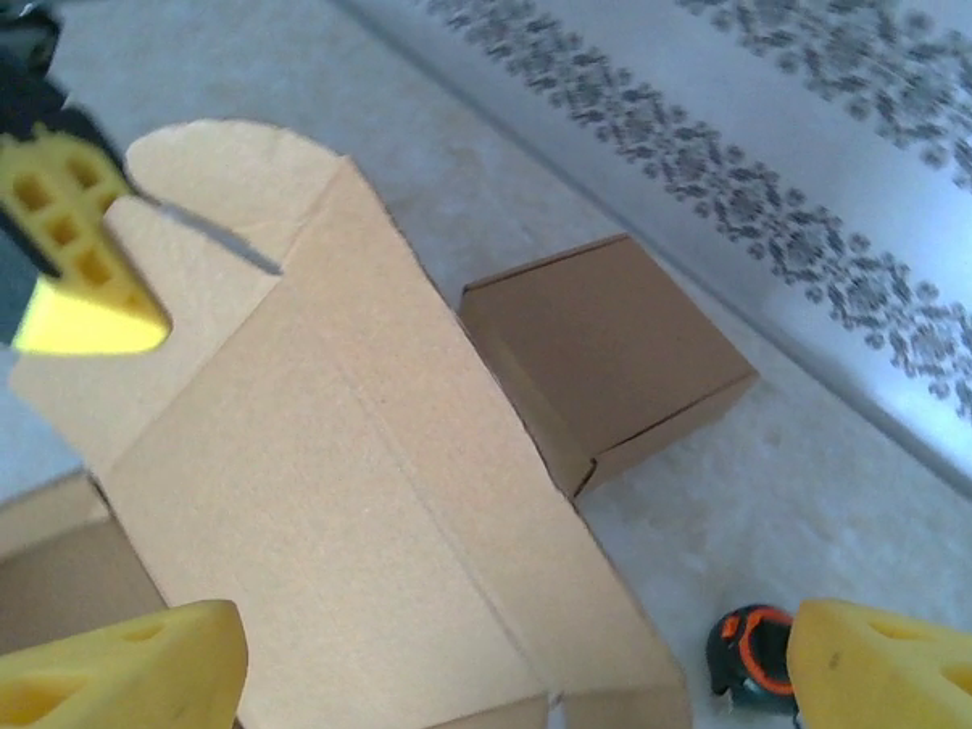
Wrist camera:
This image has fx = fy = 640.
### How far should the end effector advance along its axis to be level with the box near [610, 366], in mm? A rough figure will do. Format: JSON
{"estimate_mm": 313}

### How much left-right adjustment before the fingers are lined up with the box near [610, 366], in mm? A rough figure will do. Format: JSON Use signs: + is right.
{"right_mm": 62}

